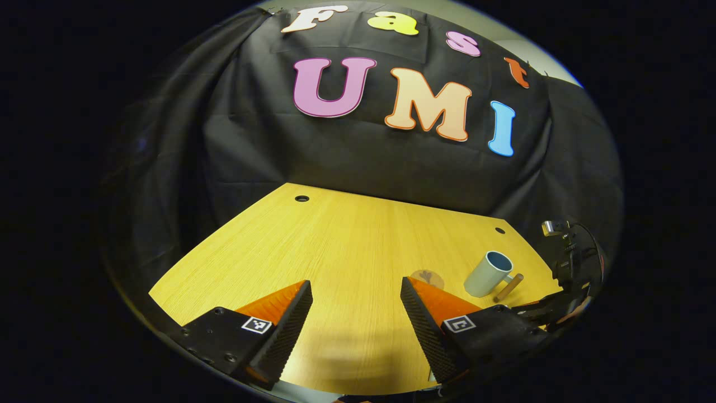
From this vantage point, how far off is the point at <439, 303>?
9.8 centimetres

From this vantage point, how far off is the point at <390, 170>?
65.7 centimetres

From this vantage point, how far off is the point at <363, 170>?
66.7 centimetres

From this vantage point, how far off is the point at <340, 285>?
29.1 centimetres

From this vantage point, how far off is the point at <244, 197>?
68.3 centimetres

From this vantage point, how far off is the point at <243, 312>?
7.7 centimetres

